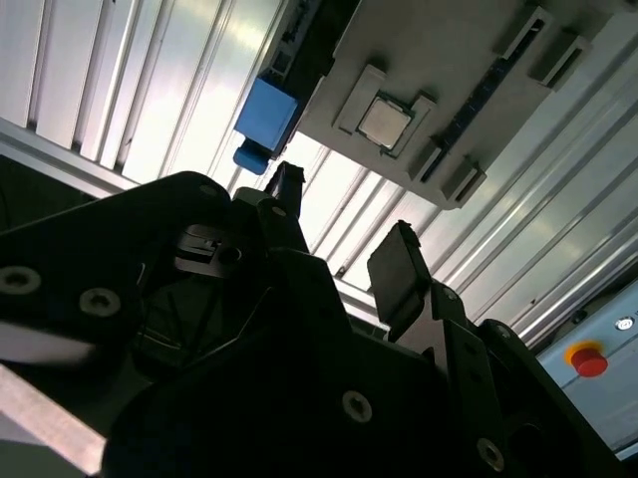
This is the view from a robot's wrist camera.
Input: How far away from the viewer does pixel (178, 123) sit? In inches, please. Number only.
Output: 13.6
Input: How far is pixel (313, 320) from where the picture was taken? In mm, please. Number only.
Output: 76
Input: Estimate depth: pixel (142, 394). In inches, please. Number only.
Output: 2.4
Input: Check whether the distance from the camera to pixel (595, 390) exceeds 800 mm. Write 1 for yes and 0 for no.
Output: 0
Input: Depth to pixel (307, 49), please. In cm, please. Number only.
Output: 16.5
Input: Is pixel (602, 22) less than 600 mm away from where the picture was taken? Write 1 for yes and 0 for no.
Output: 1
